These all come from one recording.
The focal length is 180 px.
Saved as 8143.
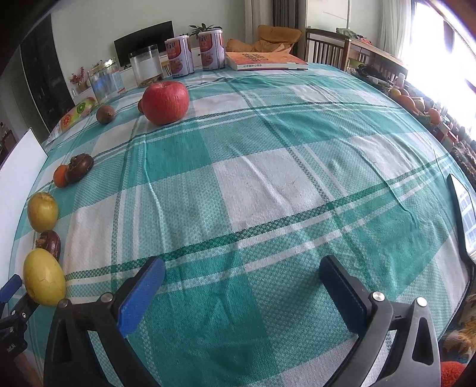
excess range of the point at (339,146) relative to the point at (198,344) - 97 millimetres
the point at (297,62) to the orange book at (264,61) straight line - 94 millimetres
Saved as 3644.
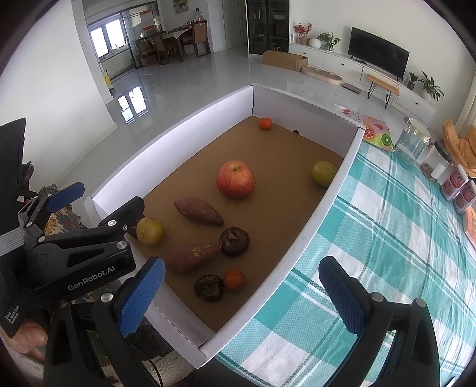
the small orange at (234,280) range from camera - 243 millimetres
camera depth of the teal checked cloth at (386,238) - 277 millimetres
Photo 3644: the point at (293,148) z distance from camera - 398 millimetres
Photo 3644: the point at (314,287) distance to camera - 250 millimetres
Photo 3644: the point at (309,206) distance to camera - 319 millimetres
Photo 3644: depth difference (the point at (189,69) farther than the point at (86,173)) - 1126 millimetres
